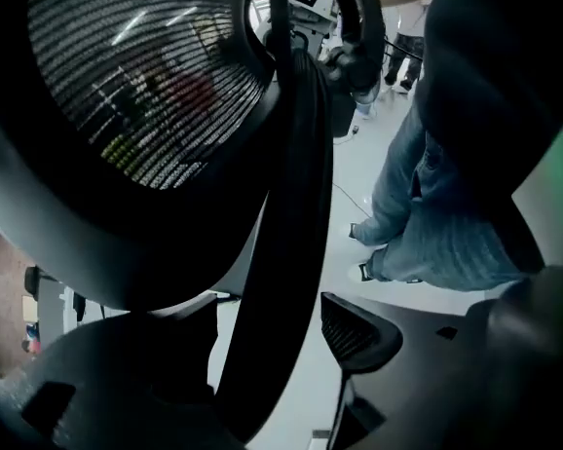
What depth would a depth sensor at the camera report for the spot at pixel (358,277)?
943 millimeters
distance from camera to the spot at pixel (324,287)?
947 millimeters
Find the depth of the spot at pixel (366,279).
920 millimeters
